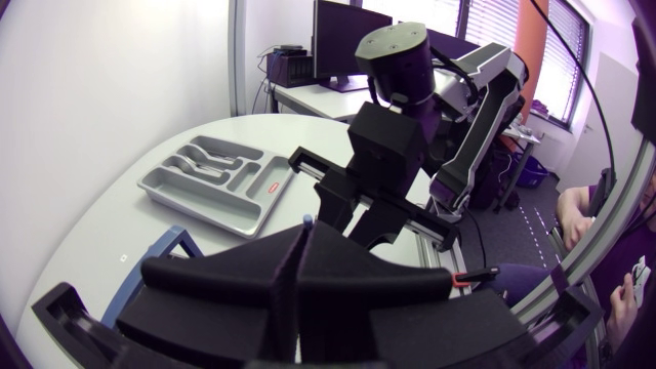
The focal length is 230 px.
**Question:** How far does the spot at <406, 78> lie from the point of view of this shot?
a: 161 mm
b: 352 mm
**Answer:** a

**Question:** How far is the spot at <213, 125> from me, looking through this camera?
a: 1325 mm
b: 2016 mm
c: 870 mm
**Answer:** c

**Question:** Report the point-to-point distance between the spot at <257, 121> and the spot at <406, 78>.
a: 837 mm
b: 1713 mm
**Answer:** a

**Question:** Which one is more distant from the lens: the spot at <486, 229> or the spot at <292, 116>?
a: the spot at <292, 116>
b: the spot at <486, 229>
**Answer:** b

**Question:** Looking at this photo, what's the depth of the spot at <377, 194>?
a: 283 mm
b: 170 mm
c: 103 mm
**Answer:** b

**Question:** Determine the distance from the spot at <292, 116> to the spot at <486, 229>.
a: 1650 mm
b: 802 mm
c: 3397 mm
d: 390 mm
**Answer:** a

